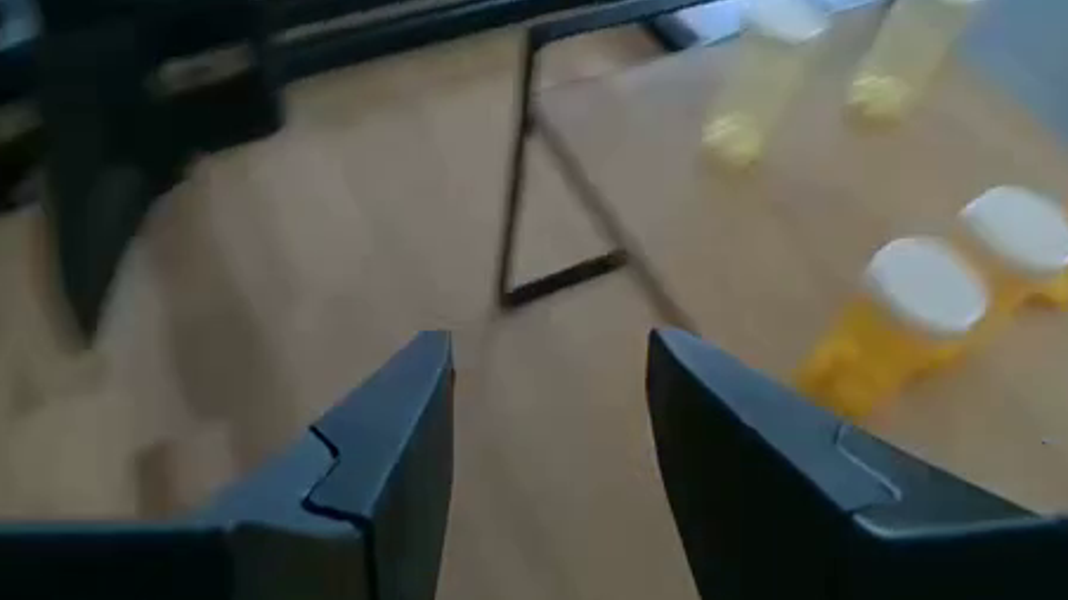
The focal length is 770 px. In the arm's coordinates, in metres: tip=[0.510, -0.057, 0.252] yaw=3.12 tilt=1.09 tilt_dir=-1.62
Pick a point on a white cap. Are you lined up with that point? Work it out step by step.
White cap: at (925, 284)
Spot straight below the gripper: below the picture
Offset right in the picture ≈ 0.096 m
Offset up in the picture ≈ 0.052 m
Picture right, in the arm's axes = (cos(yaw), sin(yaw)) = (cos(3.12), sin(3.12)) = (-1.000, 0.022)
Picture up, in the arm's axes = (-sin(yaw), cos(yaw)) = (-0.022, -1.000)
Move = offset right × picture right + offset up × picture up = 0.096 × (-1.000, 0.022) + 0.052 × (-0.022, -1.000) = (-0.097, -0.050) m
Goal = tip + move = (0.510, -0.057) + (-0.097, -0.050) = (0.413, -0.107) m
Distance to move = √((-0.097)² + (-0.050)²) = 0.109 m
Lined up (within 0.02 m)? 0.109 ≥ 0.02, so no
